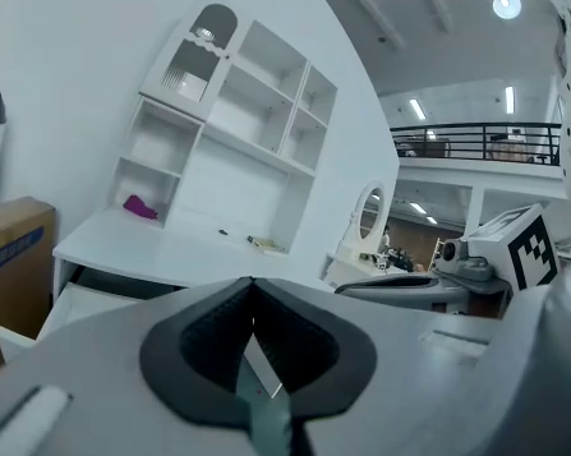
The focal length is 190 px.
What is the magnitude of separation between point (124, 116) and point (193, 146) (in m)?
0.420

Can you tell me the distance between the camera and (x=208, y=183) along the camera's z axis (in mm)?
979

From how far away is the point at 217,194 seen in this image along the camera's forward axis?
1.032m

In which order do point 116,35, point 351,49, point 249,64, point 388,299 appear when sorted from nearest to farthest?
point 388,299 → point 116,35 → point 249,64 → point 351,49

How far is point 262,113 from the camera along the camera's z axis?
102.3cm

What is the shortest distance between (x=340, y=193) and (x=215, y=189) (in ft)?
3.508

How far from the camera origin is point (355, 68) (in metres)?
1.408

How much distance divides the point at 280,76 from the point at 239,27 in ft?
1.568

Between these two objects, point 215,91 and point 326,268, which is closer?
point 215,91

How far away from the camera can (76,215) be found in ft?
2.009

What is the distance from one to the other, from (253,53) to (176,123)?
25.87 inches

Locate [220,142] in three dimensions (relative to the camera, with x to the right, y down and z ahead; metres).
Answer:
(-0.353, -0.466, 0.943)

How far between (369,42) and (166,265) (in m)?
5.623

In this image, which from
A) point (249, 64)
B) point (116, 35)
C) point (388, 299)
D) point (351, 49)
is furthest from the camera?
point (351, 49)

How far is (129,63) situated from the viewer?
1.685 feet

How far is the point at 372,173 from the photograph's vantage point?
1.900 m

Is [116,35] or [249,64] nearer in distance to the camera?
[116,35]

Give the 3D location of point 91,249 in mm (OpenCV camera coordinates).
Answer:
(-469, 82, 343)

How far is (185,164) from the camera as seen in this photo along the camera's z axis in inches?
26.42

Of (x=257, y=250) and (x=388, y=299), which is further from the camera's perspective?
(x=257, y=250)

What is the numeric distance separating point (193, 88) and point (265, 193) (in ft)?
2.466

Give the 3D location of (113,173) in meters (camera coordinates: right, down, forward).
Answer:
(-0.629, -0.175, 0.518)

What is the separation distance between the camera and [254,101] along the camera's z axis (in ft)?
3.127
